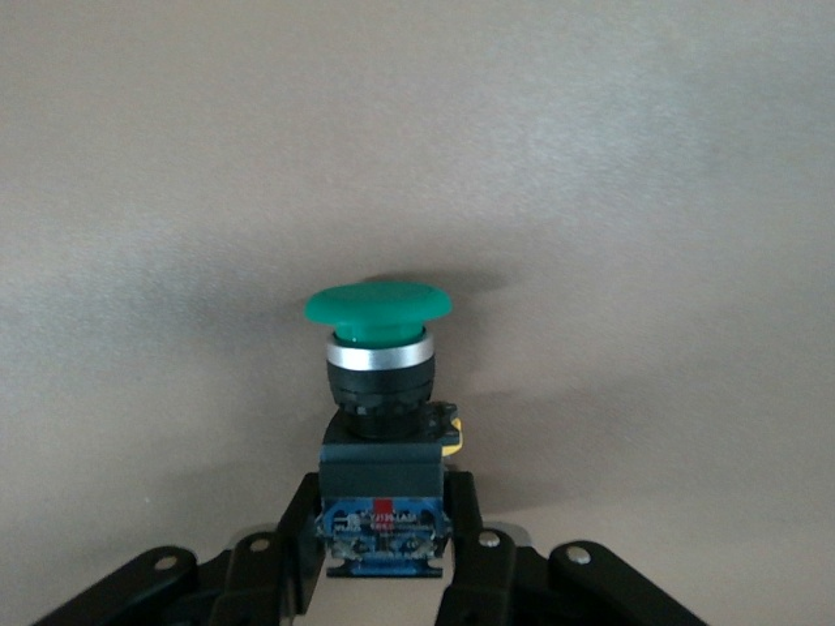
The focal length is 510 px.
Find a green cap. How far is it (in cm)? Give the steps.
Position in the image: (369, 313)
Edge pixels: (305, 314), (444, 314)
Size in the image = 444 − 305 = 139 px
Real size ≈ 3.7 cm
Depth = focal length × real size / size in the image = 510 × 3.7 / 139 = 13.6 cm
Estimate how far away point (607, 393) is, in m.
0.158
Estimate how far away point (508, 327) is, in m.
0.156
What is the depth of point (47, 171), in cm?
15.4
